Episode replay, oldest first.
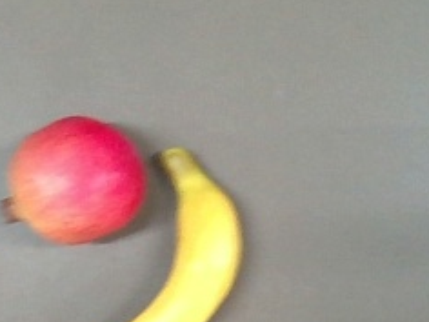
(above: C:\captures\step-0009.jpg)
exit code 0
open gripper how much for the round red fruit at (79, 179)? roughly 8.0 centimetres
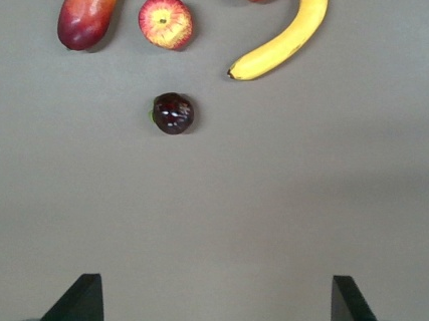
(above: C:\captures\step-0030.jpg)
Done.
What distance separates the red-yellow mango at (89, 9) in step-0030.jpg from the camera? roughly 52.7 centimetres
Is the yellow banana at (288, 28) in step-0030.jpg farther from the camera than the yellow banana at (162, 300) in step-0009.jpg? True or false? true
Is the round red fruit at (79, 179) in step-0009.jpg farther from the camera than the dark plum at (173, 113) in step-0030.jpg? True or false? false
